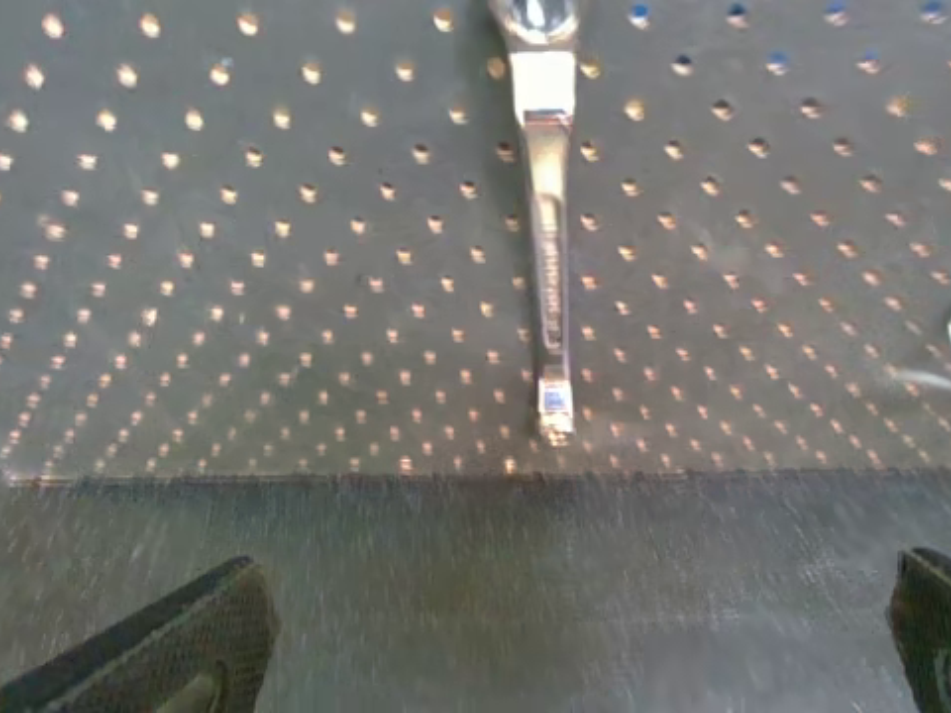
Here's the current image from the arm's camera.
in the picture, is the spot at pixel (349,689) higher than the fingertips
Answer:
no
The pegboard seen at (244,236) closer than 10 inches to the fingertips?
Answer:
yes
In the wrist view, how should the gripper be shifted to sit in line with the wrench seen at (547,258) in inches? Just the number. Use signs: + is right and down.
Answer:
(-0.6, -0.3)
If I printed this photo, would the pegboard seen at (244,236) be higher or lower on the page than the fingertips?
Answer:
higher
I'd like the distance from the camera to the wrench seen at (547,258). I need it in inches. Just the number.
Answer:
8.6
